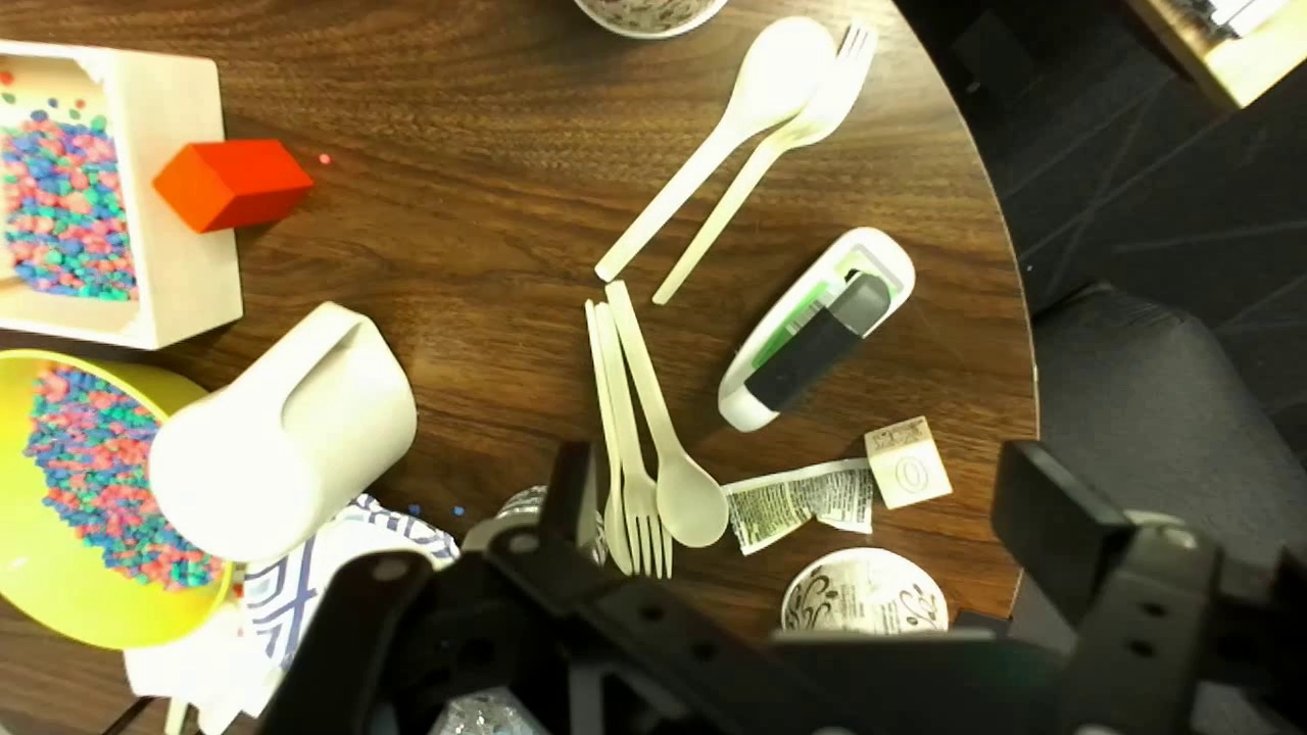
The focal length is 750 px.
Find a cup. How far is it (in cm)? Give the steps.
Position in the image: (864, 593)
Endpoints: (786, 591), (940, 591)
Size in the image = 940 - 786 = 154 px
Physical size ≈ 8.1 cm
Depth = focal length · physical size / size in the image = 750 · 8.1 / 154 = 39.4 cm
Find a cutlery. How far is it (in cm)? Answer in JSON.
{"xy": [805, 131], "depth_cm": 33.5}
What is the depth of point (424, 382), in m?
0.414
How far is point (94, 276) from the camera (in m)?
0.407
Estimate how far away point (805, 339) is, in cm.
31.2
